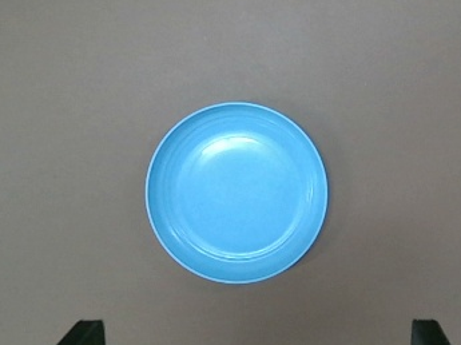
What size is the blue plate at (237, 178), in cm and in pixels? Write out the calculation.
Actual span ≈ 19.7 cm
Edge pixels: (146, 193), (326, 193)
Span in the image = 326 − 146 = 180 px
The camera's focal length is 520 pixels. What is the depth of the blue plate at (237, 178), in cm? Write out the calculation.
Distance from the camera = focal length × actual span ÷ span in the image = 520 × 19.7 ÷ 180 = 56.9 cm
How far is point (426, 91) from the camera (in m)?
0.59
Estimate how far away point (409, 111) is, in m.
0.59
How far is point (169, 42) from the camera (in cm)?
58.5
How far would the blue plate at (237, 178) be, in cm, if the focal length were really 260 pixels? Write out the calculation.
Distance from the camera = focal length × actual span ÷ span in the image = 260 × 19.7 ÷ 180 = 28.5 cm
